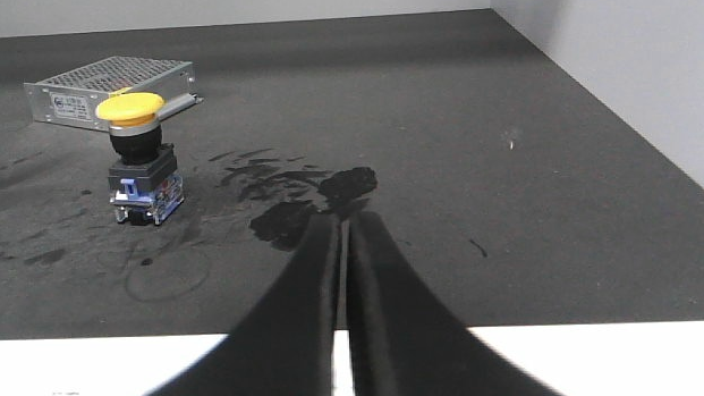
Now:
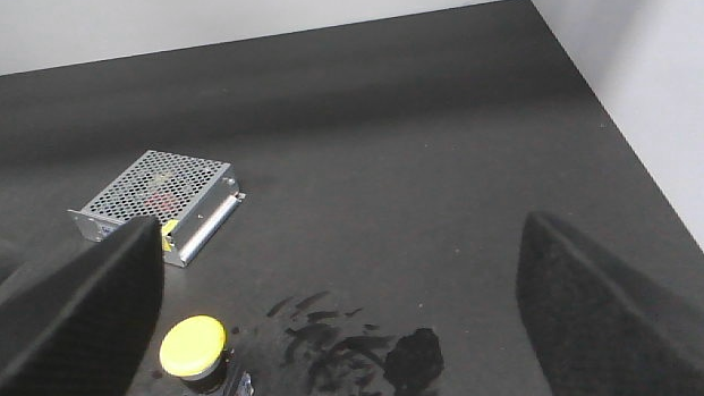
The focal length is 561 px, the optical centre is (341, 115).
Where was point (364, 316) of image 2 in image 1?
[305, 161]
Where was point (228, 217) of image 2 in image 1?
[182, 110]
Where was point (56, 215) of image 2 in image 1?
[8, 110]
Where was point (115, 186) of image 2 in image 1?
[74, 72]
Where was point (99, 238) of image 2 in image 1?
[49, 114]
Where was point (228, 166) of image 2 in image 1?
[189, 63]
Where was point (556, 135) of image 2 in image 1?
[505, 72]
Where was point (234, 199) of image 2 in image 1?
[190, 97]
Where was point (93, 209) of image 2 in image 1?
[49, 82]
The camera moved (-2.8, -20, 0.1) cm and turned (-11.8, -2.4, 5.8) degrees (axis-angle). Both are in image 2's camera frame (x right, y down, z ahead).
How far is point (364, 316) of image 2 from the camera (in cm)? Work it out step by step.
In image 1: (305, 161)
Lens distortion: small
With the camera's turn undone = (305, 161) rotated by (11.8, 2.4, -5.8) degrees = (327, 47)
Disparity in y = 47 − 316 = -269 px
Pixels from centre = 47 − 115 = -68 px
Depth = (focal length × move down − pixels from centre × move ahead) ÷ disparity = (561 × (-20) − (-68) × 0.1) ÷ (-269) = (-11220 − (-6.8)) ÷ (-269) = -11213.2 ÷ (-269) = 41.7 cm
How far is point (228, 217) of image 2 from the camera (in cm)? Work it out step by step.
In image 1: (182, 110)
Lens distortion: small
With the camera's turn undone = (182, 110) rotated by (11.8, 2.4, -5.8) degrees = (199, 9)
Disparity in y = 9 − 217 = -208 px
Pixels from centre = 9 − 115 = -106 px
Depth = (focal length × move down − pixels from centre × move ahead) ÷ disparity = (561 × (-20) − (-106) × 0.1) ÷ (-208) = (-11220 − (-10.6)) ÷ (-208) = -11209.4 ÷ (-208) = 53.9 cm
